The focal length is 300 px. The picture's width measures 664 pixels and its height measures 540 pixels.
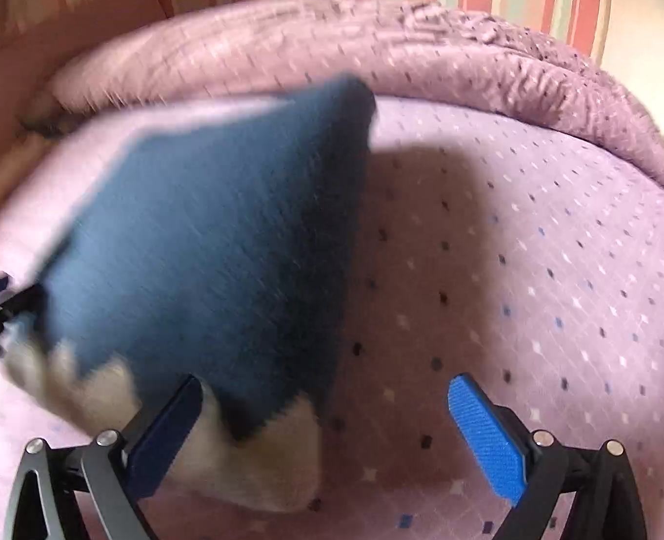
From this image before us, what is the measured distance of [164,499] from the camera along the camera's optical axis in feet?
0.384

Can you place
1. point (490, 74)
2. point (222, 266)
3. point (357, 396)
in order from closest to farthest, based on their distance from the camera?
1. point (222, 266)
2. point (357, 396)
3. point (490, 74)

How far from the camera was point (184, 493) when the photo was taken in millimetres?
121

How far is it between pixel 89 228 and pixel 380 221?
23.1 cm

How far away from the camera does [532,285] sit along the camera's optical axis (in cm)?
20.4

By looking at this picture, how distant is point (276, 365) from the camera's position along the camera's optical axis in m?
0.113

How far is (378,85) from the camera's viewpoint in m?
0.414

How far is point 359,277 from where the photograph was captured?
21.4 cm

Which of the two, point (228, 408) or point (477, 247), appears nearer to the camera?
point (228, 408)

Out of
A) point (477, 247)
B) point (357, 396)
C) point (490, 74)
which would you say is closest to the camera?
point (357, 396)

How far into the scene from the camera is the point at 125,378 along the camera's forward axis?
0.356 feet

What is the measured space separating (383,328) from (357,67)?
1.368ft

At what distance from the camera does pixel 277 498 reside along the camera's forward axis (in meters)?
0.095

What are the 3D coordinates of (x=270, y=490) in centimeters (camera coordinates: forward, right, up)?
(9.5, -2.5, -8.8)

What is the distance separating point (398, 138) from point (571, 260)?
0.777ft

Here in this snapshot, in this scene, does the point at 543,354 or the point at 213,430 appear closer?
the point at 213,430

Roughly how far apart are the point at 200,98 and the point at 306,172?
497 mm

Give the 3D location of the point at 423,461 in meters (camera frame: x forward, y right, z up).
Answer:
(0.136, 0.052, -0.105)

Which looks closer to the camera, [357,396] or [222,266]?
[222,266]

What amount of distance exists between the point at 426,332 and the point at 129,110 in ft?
2.526

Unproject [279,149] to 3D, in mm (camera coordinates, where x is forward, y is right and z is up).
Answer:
(167, -31, 72)

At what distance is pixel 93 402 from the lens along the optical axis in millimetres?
100
